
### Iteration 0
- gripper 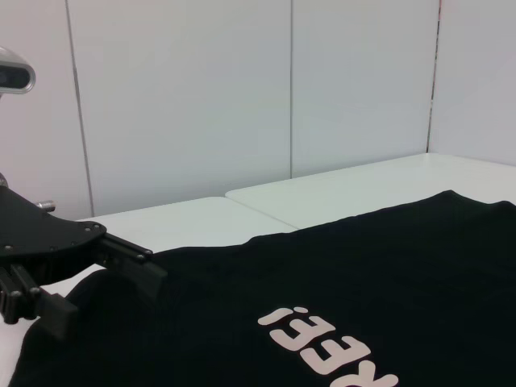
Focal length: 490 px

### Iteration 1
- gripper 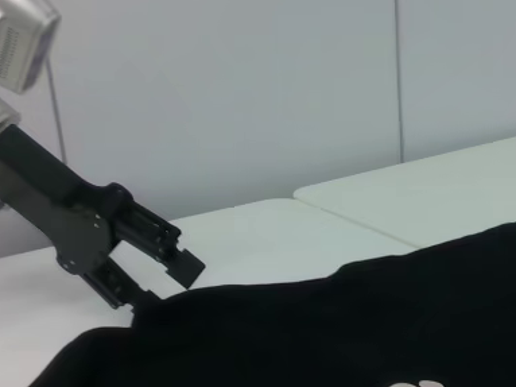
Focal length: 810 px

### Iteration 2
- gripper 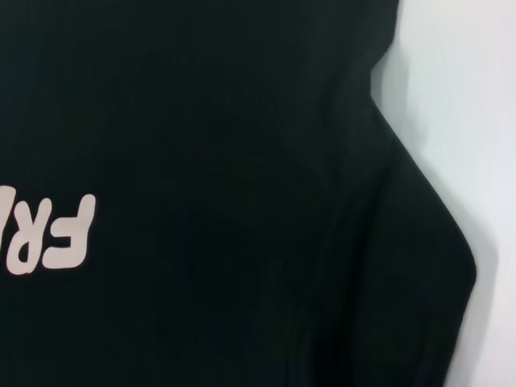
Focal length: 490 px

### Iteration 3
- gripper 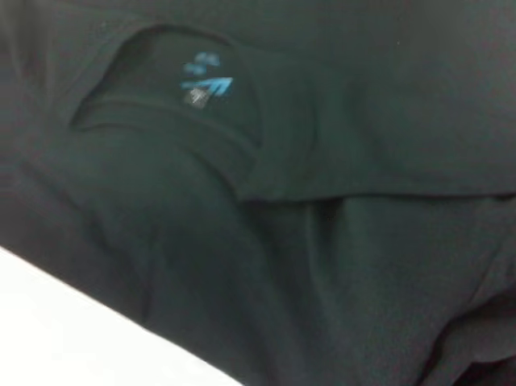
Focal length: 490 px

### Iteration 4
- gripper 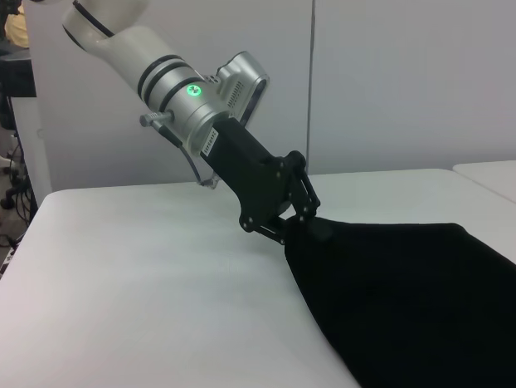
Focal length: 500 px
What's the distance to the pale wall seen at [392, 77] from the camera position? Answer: Around 0.768 meters.
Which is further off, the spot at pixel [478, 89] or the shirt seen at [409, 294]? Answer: The more distant is the spot at pixel [478, 89].
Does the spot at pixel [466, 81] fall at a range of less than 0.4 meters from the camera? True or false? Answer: false
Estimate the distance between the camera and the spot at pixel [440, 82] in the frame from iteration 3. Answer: The depth is 0.281 meters.
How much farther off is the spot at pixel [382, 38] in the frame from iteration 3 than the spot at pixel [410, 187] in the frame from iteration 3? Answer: The gap is 0.041 meters.
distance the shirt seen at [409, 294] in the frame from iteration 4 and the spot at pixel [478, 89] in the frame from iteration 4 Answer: About 0.493 meters.
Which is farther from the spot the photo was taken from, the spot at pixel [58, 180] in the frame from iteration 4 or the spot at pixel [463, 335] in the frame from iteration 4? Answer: My answer is the spot at pixel [58, 180] in the frame from iteration 4.
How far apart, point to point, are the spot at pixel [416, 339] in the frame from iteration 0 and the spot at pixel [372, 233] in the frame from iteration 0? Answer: Approximately 0.259 meters.
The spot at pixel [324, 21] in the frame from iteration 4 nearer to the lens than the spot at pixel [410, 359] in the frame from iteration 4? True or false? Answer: false
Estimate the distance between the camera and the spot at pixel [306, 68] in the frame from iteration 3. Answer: Maybe 0.317 meters.
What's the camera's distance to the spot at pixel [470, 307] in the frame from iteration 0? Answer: Somewhere near 0.468 meters.
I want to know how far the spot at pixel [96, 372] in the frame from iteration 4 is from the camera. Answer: That's 0.336 meters.
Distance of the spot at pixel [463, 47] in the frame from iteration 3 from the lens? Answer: Somewhere near 0.282 meters.
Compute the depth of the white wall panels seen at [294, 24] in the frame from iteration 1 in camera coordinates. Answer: 0.873 meters, roughly.
